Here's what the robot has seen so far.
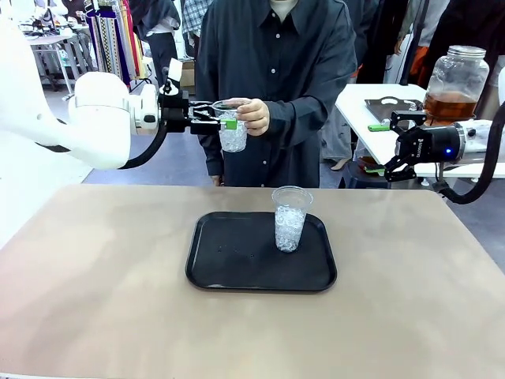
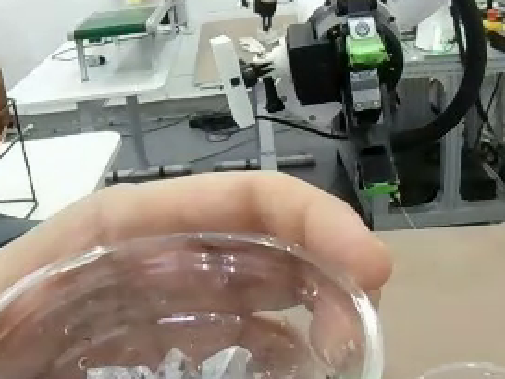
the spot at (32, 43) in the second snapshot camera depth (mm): 3584
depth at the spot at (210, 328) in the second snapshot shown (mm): 158
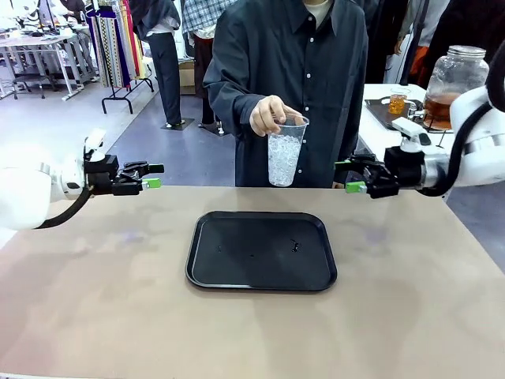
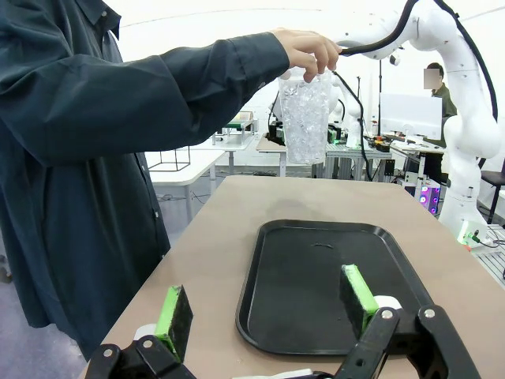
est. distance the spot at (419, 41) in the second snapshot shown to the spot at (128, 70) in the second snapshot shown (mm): 1005
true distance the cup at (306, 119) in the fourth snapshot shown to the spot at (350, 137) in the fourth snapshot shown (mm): 1848
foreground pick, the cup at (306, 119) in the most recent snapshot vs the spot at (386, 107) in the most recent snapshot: cup at (306, 119) in the most recent snapshot
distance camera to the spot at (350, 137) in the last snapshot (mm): 2315
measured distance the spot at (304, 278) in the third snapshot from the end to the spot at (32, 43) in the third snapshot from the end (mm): 3752
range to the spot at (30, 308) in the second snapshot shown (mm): 144
